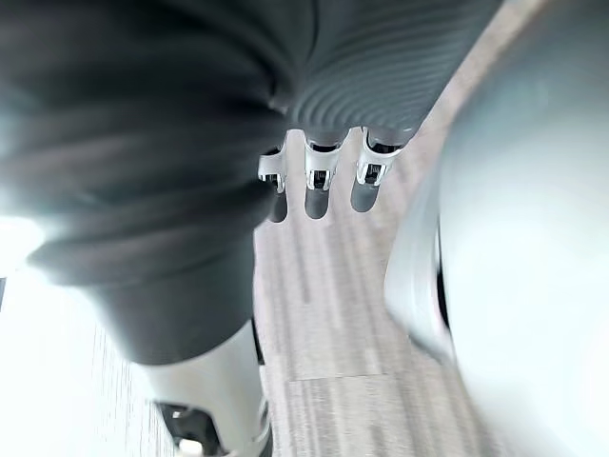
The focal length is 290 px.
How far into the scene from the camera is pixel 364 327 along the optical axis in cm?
52.7

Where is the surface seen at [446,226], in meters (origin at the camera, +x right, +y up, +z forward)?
(0.066, 0.006, 0.127)

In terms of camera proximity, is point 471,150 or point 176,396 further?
point 471,150

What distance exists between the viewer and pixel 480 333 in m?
0.117

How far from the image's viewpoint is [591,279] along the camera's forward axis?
0.085m

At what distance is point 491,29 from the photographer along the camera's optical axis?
50.8 centimetres

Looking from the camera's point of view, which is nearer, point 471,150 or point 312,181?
point 471,150

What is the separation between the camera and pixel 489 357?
0.378 ft

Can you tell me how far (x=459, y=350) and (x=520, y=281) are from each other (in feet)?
0.151

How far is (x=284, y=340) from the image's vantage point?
0.615 meters

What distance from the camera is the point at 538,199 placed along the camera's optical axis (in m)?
0.095

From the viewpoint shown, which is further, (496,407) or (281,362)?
(281,362)

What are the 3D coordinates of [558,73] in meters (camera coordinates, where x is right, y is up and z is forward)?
(0.086, 0.055, 0.092)

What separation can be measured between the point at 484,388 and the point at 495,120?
0.109m

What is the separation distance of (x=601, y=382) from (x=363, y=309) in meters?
0.459

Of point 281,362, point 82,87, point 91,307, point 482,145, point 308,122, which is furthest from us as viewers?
point 281,362

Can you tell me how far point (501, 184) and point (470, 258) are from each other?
0.101 ft

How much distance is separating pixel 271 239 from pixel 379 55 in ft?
2.074

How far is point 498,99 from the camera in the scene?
4.24 inches

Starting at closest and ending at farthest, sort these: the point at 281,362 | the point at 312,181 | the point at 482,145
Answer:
the point at 482,145
the point at 312,181
the point at 281,362

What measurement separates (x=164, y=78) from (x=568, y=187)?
115mm

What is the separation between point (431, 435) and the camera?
0.440 metres

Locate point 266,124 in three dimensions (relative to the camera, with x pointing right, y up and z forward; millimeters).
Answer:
(-6, 25, 61)
